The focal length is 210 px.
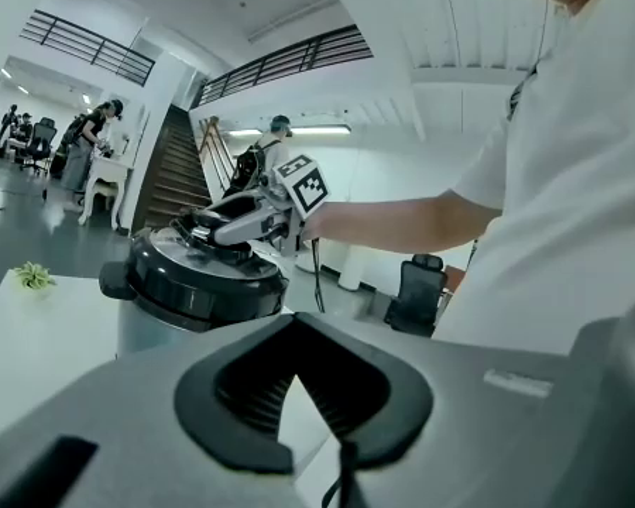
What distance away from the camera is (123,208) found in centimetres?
172.4

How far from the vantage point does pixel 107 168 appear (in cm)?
149.5

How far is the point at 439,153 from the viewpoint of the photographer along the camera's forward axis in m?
2.72

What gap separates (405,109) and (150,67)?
6.11 meters

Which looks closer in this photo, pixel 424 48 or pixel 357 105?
pixel 424 48

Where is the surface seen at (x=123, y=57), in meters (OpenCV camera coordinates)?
(-4.608, -4.593, 2.432)

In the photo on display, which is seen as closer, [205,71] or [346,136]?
[346,136]

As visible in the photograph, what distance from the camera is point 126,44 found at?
2377 millimetres

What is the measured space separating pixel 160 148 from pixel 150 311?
2465 millimetres

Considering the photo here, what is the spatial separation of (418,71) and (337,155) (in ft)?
6.70

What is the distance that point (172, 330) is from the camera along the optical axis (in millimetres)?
209

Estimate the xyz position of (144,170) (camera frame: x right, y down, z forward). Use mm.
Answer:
(-1845, -842, 1706)

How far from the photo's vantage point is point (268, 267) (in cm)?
30.5

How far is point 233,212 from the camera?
1.073 ft

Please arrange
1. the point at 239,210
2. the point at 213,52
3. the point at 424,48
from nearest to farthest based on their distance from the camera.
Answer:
the point at 239,210, the point at 424,48, the point at 213,52

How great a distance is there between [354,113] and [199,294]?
3615mm

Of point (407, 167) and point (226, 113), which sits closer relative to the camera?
point (407, 167)

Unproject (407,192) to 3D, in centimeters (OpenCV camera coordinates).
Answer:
(133.9, -86.2, 298.4)

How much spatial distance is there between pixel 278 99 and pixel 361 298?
10.762 ft

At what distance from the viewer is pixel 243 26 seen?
4.01 m

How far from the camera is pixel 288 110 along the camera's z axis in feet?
10.52

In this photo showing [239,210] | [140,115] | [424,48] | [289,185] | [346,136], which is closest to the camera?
[289,185]

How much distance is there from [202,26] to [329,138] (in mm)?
5474
